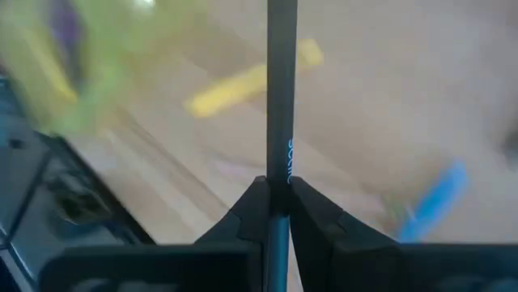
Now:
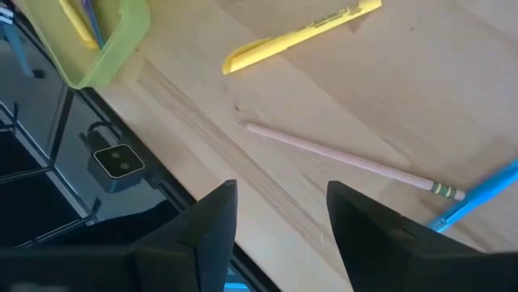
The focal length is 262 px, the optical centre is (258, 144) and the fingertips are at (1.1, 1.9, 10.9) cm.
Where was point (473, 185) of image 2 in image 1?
[417, 198]
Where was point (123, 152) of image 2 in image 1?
[87, 199]
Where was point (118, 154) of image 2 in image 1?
[82, 200]
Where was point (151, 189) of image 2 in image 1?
[113, 239]
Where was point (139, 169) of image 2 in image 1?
[102, 216]
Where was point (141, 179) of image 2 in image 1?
[102, 227]
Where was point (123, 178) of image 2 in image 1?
[82, 224]
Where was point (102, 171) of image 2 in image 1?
[60, 216]
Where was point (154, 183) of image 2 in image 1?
[117, 233]
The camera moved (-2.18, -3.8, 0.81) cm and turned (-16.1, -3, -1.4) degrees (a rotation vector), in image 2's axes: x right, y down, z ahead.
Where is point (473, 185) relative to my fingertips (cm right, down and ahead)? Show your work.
In image 1: (417, 198)
Lens distortion: small
Corrected for the turn = (417, 198) rotated by (16.1, 3, 1.4) degrees = (432, 128)
Shift in y = 128 − 185 = -57 px
Pixels from centre = 128 − 144 = -16 px
Depth = (focal length × move down − pixels from centre × move ahead) ÷ shift = (262 × (-3.8) − (-16) × 0.81) ÷ (-57) = (-995.6 − (-12.96)) ÷ (-57) = -982.64 ÷ (-57) = 17.2 cm
Right of the camera ≈ 14.4 cm
Down from the camera ≈ 2.7 cm
From the fingertips = (right, down, depth) − fingertips = (14.4, 2.7, 17.2) − (1.1, 1.9, 10.9) = (13.3, 0.8, 6.3) cm
Is that point where the fingertips would close? no
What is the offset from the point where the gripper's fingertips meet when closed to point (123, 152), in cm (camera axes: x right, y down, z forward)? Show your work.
In image 1: (87, 199)
Lens distortion: small
Corrected for the turn = (87, 199) rotated by (16.1, 3, 1.4) degrees = (108, 120)
Shift in y = 120 − 152 = -32 px
Pixels from centre = 120 − 144 = -24 px
Depth = (focal length × move down − pixels from centre × move ahead) ÷ shift = (262 × (-3.8) − (-24) × 0.81) ÷ (-32) = (-995.6 − (-19.44)) ÷ (-32) = -976.16 ÷ (-32) = 30.5 cm
Right of the camera = (x − centre x) × depth ÷ focal length = (123 − 258) × 30.5 ÷ 262 = -15.7 cm
Down from the camera = (y − centre y) × depth ÷ focal length = (152 − 144) × 30.5 ÷ 262 = 0.9 cm
From the fingertips = (right, down, depth) − fingertips = (-15.7, 0.9, 30.5) − (1.1, 1.9, 10.9) = (-16.8, -1.0, 19.6) cm
Is that point where the fingertips would close? no
